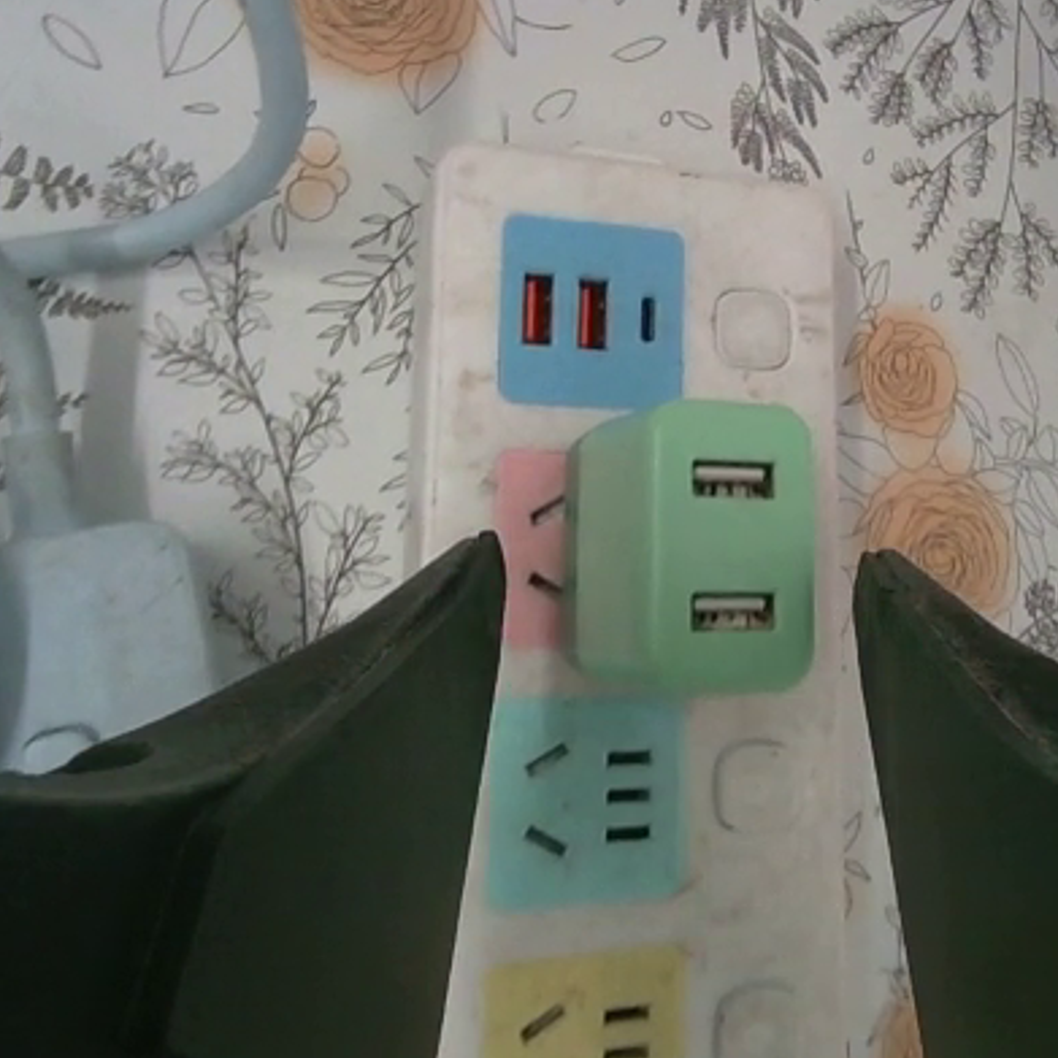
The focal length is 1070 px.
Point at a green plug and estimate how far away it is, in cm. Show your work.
Pixel: (696, 550)
Opposite edges: (690, 401), (690, 696)
Span in pixels = 696 − 401 = 295 px
Physical span ≈ 4.0 cm
Depth = focal length × physical span ÷ span in pixels = 1070 × 4.0 ÷ 295 = 14.5 cm
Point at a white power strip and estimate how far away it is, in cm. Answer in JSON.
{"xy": [767, 331], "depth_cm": 20.2}
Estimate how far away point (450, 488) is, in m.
0.178
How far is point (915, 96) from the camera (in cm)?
25.9
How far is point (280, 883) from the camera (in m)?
0.070
